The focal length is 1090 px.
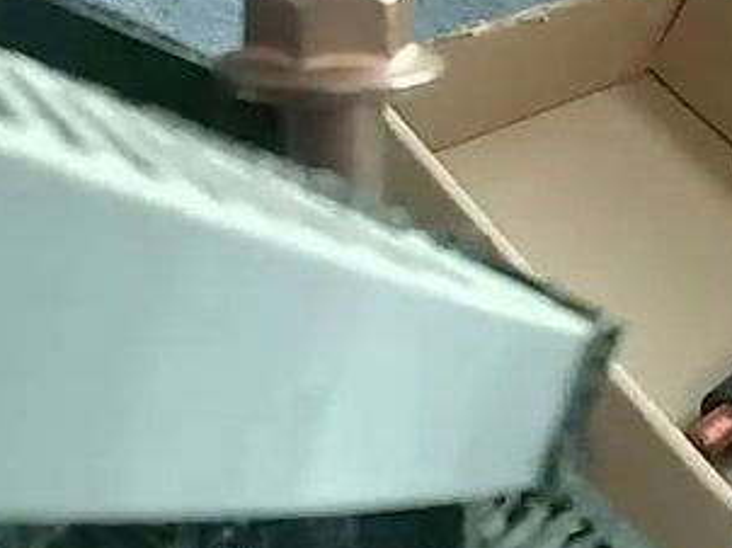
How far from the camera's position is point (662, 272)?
13.25 inches

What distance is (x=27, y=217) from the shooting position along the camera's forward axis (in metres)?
0.057

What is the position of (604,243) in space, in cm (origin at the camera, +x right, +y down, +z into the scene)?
(7.5, -0.9, 33.9)

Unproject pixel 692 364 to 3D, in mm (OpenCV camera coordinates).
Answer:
(94, 26, 316)

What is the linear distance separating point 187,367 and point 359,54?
4.9 centimetres

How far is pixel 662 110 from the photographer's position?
385 mm

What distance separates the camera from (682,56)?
1.246 ft

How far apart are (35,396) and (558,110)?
332 mm

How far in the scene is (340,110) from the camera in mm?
106

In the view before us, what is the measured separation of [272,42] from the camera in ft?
0.348

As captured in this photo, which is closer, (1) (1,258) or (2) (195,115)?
(1) (1,258)

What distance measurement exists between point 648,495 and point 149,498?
7.93 inches

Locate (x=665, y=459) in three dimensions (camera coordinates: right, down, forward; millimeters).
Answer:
(65, 40, 239)

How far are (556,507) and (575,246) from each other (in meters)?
0.242

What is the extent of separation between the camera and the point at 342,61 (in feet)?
0.342

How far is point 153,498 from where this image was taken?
0.217 feet

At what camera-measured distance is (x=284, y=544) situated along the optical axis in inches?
4.30

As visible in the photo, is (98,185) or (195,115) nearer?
(98,185)

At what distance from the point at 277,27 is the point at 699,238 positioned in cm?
27.0

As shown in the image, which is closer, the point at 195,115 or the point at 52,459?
the point at 52,459
